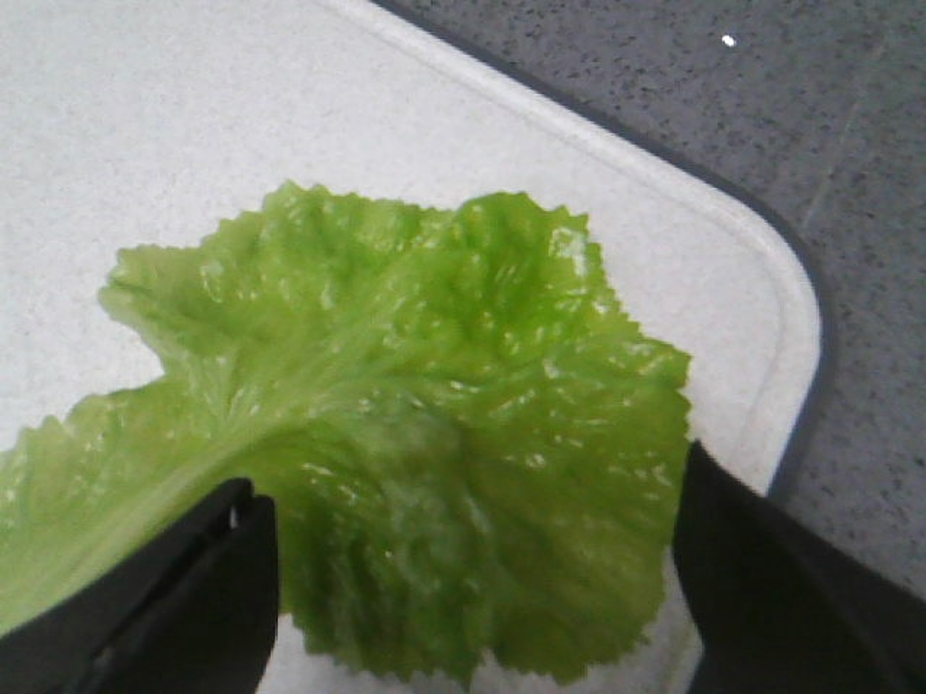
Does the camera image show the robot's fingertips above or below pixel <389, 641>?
above
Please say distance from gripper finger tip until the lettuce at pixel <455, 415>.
approx. 1.2 in
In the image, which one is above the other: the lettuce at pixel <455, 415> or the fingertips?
the lettuce at pixel <455, 415>
